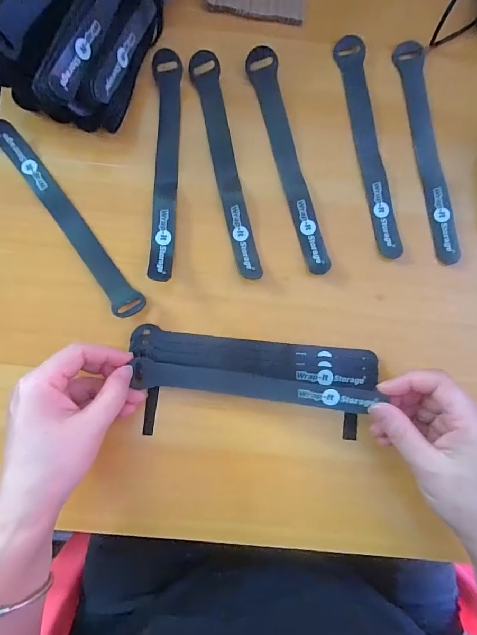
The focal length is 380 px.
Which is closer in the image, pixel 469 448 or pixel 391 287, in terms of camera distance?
pixel 469 448

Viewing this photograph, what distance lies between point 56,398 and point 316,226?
0.787 ft

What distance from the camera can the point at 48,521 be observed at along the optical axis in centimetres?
23.5

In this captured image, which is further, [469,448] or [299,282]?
[299,282]

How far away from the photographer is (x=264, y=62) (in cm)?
34.3

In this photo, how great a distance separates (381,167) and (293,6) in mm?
177

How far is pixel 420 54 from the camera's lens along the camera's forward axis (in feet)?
1.186

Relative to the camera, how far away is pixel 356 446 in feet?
1.010

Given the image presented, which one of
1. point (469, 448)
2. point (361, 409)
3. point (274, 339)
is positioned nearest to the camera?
point (469, 448)

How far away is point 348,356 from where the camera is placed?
0.315 m

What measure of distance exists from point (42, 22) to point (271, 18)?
0.203 m

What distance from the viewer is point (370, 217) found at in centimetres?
33.5

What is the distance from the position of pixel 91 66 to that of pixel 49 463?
0.290 meters

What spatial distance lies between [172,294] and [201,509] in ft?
0.579

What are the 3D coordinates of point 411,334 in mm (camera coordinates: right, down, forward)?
(146, 15, 322)

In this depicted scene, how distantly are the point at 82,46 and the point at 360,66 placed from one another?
24.2cm

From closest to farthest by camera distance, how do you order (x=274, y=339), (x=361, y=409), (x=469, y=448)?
(x=469, y=448) < (x=361, y=409) < (x=274, y=339)

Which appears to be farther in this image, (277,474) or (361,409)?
(277,474)

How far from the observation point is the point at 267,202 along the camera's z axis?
33.1 cm

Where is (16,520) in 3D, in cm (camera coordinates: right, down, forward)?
(-12.9, 11.8, 22.1)

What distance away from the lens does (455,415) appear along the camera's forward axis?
0.256 meters

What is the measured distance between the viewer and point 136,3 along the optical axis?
0.310 m

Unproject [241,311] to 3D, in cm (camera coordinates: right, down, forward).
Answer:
(0.2, -0.5, 31.6)
